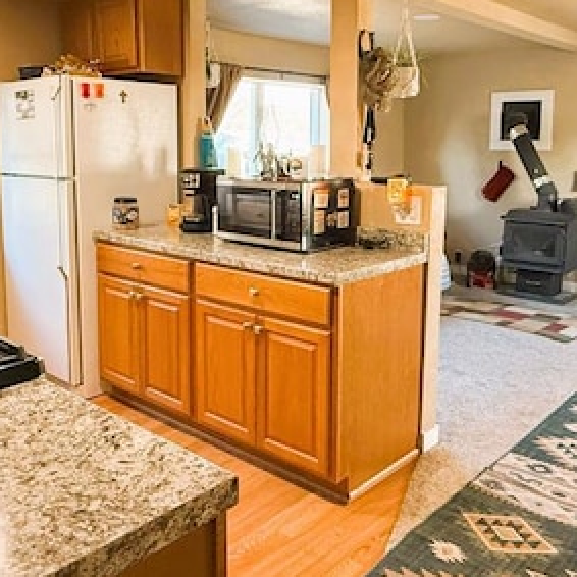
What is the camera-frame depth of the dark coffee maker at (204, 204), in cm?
329.1
